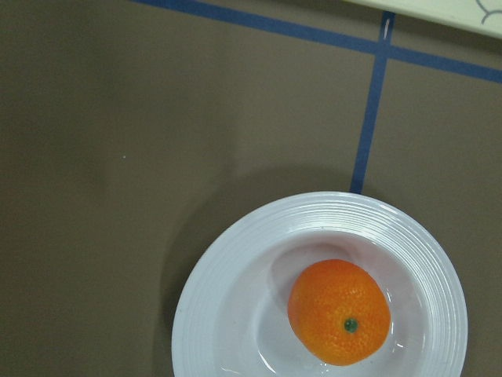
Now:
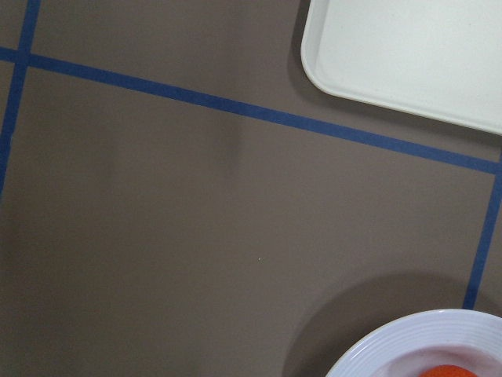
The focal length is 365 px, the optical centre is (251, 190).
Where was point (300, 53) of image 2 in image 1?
out of view
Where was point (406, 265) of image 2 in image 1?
[285, 159]
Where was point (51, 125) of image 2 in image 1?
out of view
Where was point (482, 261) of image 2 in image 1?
[366, 150]
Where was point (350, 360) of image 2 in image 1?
[216, 253]
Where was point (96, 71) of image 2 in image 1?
out of view
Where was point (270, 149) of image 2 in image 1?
[124, 35]
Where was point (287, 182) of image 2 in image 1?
[147, 72]
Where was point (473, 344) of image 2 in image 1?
[351, 231]
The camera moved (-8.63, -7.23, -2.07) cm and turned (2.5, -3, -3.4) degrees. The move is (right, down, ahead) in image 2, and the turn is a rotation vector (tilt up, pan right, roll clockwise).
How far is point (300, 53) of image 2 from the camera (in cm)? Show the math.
Same point in image 1: out of view, so can't triangulate
Estimated depth ≈ 29.1 cm
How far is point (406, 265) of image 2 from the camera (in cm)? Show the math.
Same point in image 1: (285, 159)
Lens distortion: small
Without the rotation = (285, 159) rotated by (-2.5, 3, 3.4) degrees = (306, 177)
Disparity in x = 306 - 406 = -100 px
Pixels from centre = 306 - 251 = 55 px
Depth = (focal length × move right - pixels from centre × move ahead) / disparity = (365 × (-8.63) - 55 × (-2.07)) / (-100) = (-3149.95 - (-113.85)) / (-100) = -3036.1 / (-100) = 30.4 cm
